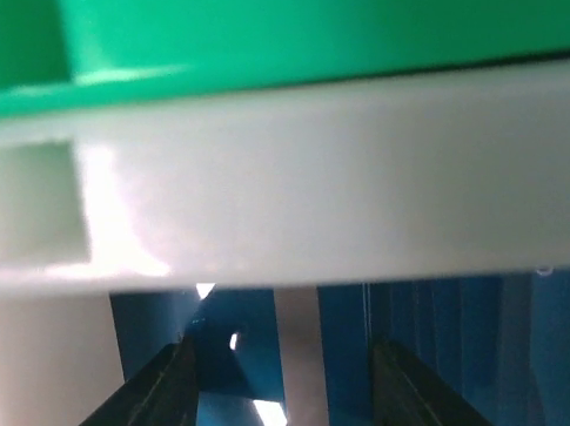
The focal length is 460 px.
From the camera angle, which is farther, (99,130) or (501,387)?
(501,387)

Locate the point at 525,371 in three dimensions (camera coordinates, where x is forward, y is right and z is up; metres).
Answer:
(0.096, 0.049, -0.032)

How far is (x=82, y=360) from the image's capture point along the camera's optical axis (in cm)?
9.1

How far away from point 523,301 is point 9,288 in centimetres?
8.9

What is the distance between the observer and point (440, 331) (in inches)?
3.73

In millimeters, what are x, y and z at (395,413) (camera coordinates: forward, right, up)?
(78, 18, -33)

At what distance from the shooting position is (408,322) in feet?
0.310

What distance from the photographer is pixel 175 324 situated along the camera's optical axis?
97mm

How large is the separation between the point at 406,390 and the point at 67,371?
0.063 metres

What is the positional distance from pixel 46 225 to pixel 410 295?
0.069m

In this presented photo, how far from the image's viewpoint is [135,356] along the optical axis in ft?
0.326

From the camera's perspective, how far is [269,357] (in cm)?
9.7

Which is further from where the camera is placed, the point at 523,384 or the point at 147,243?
the point at 523,384

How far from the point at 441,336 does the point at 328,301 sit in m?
0.024

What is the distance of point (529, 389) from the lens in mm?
96

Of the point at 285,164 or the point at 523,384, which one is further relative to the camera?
the point at 523,384

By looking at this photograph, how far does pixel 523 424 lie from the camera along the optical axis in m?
0.098

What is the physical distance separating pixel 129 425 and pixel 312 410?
0.049 metres

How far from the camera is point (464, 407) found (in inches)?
2.58

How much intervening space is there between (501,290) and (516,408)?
0.089 feet

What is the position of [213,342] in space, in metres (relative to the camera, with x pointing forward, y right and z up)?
(0.098, -0.015, -0.027)
